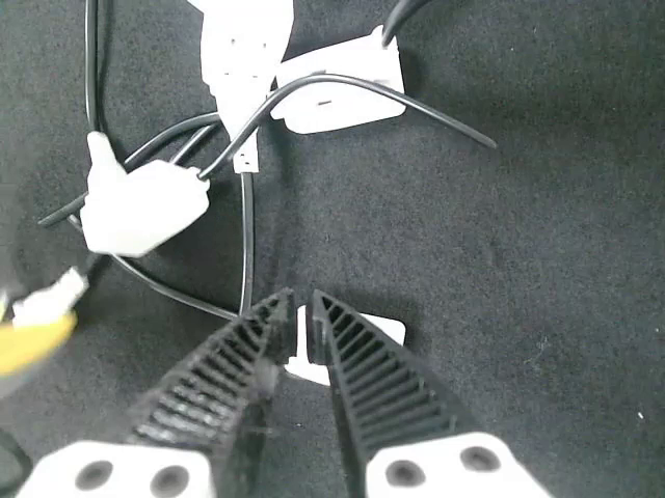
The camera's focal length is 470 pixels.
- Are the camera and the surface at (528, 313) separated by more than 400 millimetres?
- No
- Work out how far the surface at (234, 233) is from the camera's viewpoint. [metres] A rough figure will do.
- 0.22 metres
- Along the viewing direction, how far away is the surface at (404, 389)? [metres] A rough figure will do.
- 0.09 metres
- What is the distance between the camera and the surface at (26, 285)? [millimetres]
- 252 millimetres
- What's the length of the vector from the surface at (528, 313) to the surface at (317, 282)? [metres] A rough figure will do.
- 0.09 metres
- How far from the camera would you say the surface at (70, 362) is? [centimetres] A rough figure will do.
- 25 centimetres
